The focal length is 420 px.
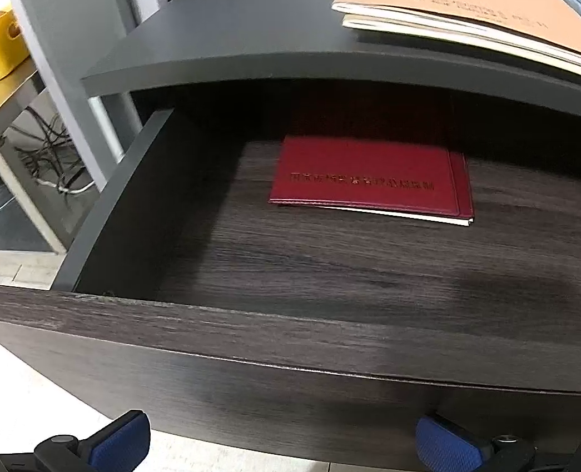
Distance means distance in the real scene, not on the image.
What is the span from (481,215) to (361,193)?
101 millimetres

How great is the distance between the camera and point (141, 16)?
485 mm

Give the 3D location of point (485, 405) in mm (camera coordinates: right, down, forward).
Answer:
(64, 52, 116)

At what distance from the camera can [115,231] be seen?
9.72 inches

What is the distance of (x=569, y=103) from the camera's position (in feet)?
0.673

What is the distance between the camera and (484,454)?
0.280 ft

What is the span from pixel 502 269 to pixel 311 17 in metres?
0.232

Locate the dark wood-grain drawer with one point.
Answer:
(338, 336)

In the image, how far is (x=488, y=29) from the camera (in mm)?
201

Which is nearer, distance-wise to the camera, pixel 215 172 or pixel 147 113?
pixel 147 113

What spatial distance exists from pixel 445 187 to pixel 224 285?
0.645 feet

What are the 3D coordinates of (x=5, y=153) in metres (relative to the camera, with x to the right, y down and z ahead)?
(-0.449, -0.156, 0.545)

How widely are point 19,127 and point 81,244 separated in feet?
2.865

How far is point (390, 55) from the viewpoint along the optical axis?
8.63 inches

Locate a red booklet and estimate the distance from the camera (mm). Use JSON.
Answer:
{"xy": [372, 183], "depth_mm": 340}

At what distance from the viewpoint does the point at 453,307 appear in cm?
26.8

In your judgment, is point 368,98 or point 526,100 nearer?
point 526,100

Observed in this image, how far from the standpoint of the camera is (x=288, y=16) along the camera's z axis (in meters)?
0.281

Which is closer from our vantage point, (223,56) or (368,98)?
(223,56)
